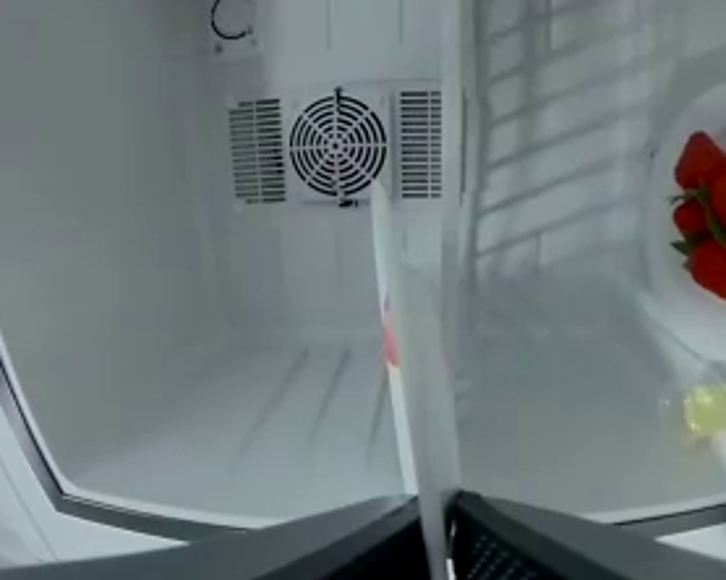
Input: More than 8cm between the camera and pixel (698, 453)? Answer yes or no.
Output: yes
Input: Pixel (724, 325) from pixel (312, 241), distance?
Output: 31.9cm
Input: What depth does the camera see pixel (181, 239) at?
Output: 32.4cm
